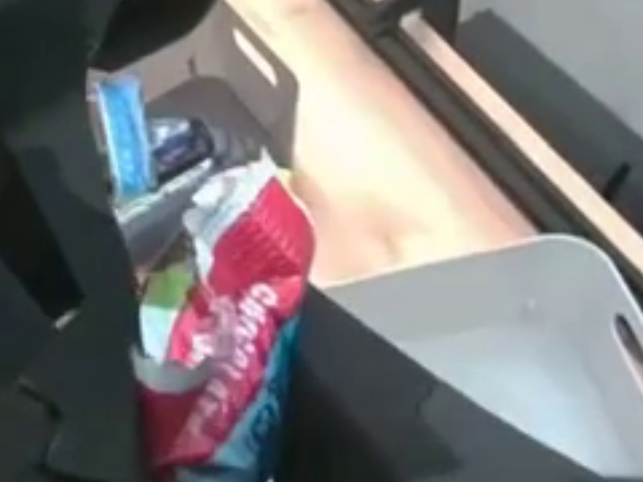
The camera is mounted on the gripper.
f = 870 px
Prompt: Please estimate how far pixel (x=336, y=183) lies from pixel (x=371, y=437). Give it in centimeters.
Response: 52.9 centimeters.

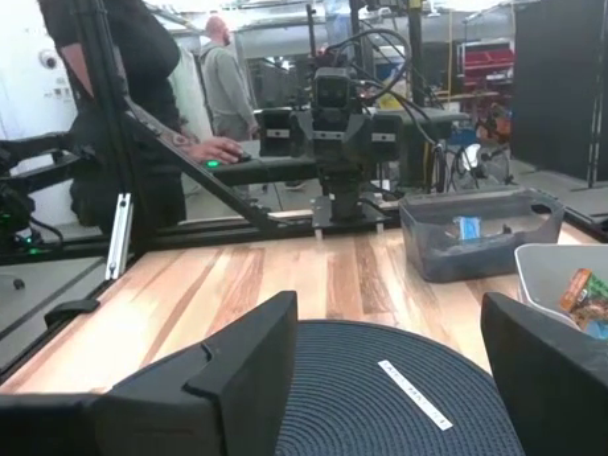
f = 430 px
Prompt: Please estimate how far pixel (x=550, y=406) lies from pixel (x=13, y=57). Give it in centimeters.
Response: 470.2 centimeters.

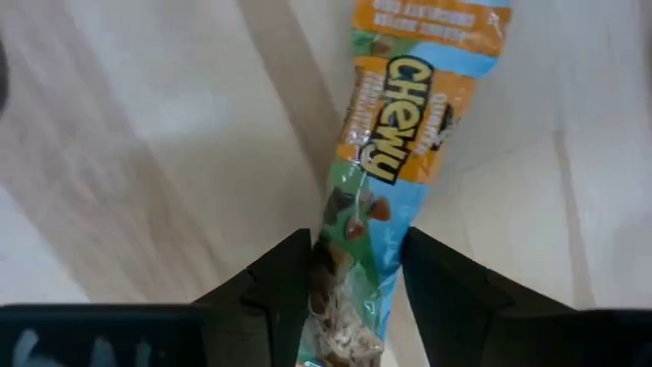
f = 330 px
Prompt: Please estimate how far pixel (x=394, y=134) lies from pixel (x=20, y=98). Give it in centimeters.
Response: 11.2 centimeters.

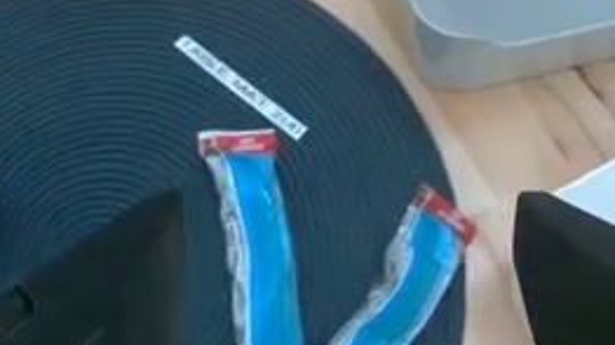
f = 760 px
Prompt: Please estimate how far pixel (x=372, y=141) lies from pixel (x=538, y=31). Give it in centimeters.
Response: 11.6 centimeters.

